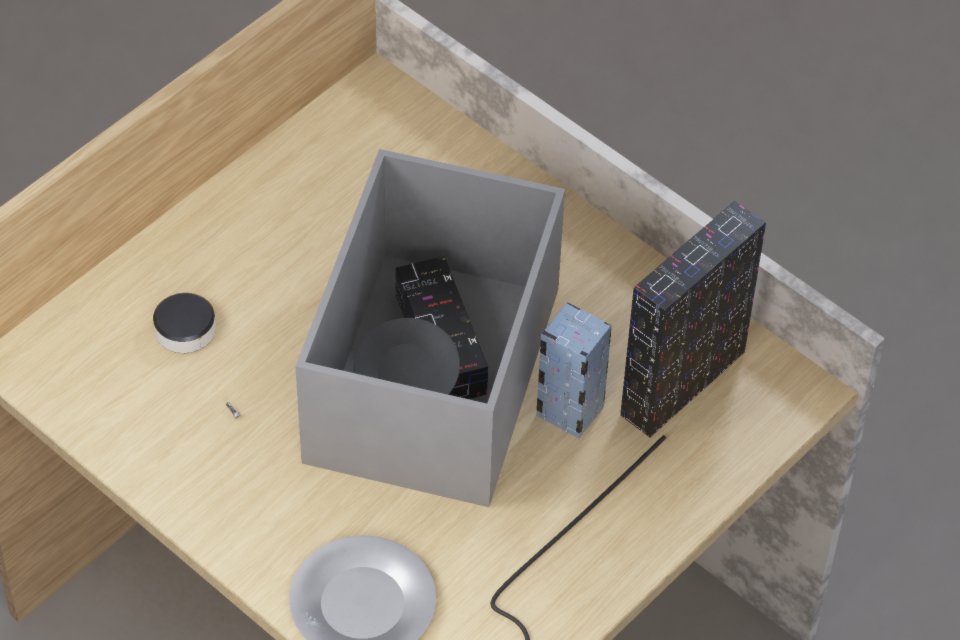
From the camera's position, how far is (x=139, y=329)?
144.66 inches

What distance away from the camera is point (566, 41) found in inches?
194.45

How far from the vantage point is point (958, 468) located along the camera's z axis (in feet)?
14.35

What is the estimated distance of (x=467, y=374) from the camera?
356.1cm

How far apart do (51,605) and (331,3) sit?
1081 mm

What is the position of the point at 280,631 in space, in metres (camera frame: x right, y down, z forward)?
(-0.255, 0.398, 3.387)

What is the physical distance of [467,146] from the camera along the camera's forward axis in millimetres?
3888

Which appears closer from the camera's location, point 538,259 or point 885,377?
point 538,259

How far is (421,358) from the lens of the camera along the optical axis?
355.9 centimetres

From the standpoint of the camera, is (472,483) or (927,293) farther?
(927,293)

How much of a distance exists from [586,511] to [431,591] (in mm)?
242

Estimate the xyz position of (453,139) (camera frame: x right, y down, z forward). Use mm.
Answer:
(-39, -266, 3896)

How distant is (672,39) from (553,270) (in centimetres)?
142.2

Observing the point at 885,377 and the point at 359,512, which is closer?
the point at 359,512

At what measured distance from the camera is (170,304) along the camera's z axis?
365.8 cm

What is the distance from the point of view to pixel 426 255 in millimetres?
3732

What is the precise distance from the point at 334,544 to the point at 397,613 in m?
0.13

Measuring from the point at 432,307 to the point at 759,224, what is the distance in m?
0.48

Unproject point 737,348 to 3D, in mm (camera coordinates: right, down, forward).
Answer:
(354, 39, 3636)

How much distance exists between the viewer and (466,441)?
11.153 ft

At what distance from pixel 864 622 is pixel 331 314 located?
1183 mm
